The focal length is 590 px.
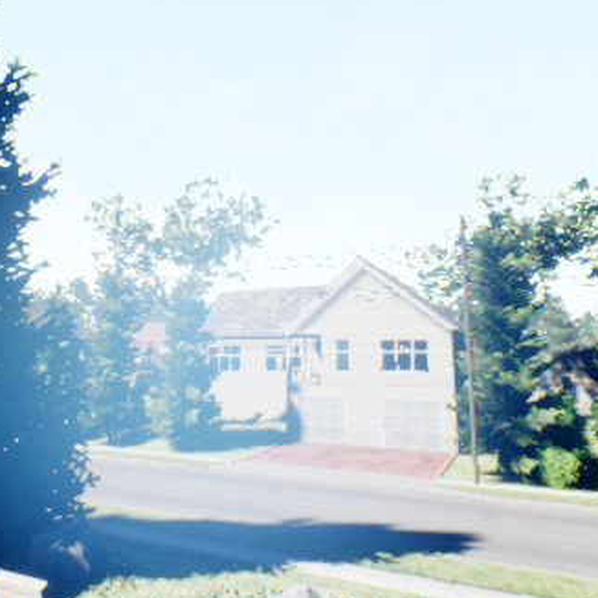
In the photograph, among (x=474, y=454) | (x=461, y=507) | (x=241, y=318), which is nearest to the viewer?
(x=461, y=507)

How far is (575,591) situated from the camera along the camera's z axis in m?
14.0

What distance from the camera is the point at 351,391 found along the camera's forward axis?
36.7m

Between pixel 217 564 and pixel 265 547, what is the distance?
1.67 metres

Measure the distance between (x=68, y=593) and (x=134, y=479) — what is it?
13607mm

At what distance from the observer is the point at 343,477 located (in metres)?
27.6

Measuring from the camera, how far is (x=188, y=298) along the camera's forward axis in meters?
35.4

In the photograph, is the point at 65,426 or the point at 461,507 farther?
the point at 461,507

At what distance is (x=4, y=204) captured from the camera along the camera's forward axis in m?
12.7

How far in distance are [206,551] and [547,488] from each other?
16.8 m

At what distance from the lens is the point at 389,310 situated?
36377mm

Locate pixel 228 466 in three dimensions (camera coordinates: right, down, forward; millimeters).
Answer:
(-3746, 8409, 29746)

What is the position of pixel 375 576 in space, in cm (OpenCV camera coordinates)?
(163, 640, 1427)

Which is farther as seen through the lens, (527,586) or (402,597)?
(527,586)

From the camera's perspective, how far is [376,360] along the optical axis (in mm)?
36328

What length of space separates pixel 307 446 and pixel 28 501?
22.6 m

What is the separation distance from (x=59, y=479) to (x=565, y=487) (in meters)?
21.2

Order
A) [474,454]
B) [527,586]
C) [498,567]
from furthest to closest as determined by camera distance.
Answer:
[474,454] → [498,567] → [527,586]

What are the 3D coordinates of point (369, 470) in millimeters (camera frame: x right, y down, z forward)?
(3233, 8415, 30150)

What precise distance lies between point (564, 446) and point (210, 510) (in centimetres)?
1630

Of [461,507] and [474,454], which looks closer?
[461,507]

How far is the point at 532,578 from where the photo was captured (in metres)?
14.8

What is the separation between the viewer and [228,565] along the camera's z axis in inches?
580
